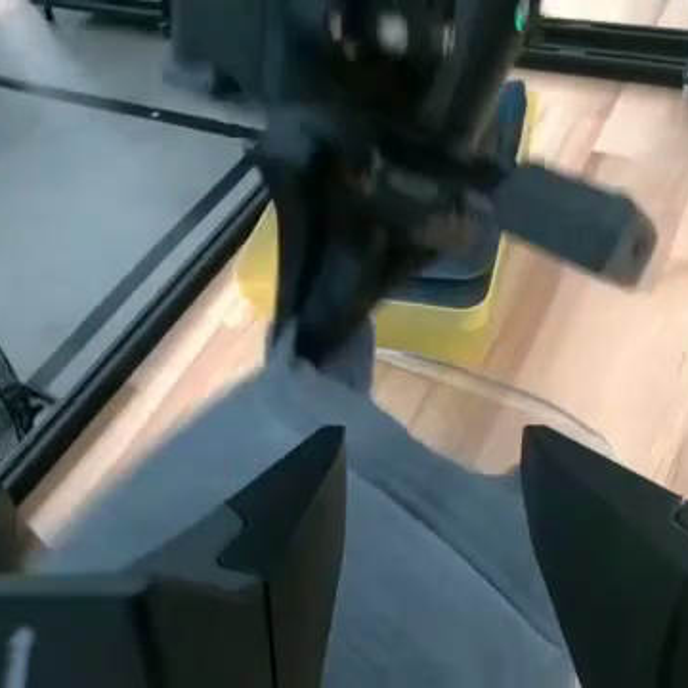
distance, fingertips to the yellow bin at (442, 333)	31 cm
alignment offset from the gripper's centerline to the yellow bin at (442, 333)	3 cm right; 8 cm down
